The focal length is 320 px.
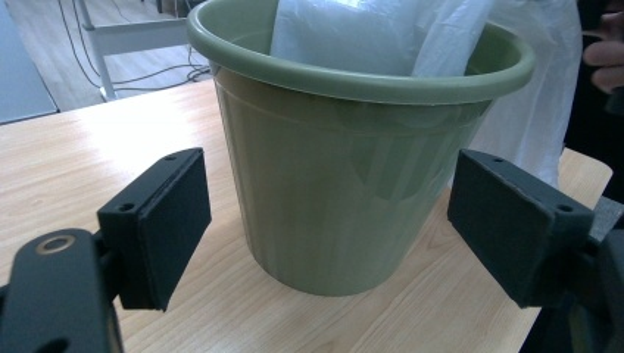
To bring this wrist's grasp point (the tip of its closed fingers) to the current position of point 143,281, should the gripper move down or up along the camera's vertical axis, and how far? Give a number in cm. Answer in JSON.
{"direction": "down", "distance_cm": 2.8}

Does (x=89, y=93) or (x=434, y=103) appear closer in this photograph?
(x=434, y=103)

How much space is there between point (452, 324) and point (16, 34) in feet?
6.042

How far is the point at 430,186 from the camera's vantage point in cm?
20.1

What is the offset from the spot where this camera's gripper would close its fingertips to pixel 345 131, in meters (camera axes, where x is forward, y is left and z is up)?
(0.049, -0.012, 0.017)

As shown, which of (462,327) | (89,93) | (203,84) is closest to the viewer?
(462,327)

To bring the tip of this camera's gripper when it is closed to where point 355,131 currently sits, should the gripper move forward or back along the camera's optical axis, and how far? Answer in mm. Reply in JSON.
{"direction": "forward", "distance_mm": 49}

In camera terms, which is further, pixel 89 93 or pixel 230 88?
pixel 89 93

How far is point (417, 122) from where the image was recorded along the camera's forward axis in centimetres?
15.3

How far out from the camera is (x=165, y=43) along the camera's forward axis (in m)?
1.796

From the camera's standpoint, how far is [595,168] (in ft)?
1.512

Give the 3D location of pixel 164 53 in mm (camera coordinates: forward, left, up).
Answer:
(2394, 1114, 928)

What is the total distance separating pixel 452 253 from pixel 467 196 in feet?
0.814

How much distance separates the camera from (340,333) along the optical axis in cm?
24.6

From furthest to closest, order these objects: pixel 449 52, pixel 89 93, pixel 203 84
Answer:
pixel 89 93, pixel 203 84, pixel 449 52

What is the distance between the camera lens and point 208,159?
16.05 inches

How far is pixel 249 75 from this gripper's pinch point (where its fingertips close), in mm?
63

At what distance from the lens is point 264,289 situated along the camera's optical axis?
0.887 feet

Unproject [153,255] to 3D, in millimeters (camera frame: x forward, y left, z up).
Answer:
(71, 35, -18)

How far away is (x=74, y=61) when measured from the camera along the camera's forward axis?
2.161 m

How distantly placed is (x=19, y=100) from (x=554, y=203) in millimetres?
1951

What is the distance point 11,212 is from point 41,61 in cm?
249.6

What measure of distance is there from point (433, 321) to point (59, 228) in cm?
35.4

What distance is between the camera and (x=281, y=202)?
20.7 cm

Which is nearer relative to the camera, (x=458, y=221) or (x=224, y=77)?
(x=458, y=221)

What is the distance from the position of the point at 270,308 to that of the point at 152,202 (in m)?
0.211

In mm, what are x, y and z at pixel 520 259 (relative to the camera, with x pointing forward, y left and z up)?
(77, -51, -20)
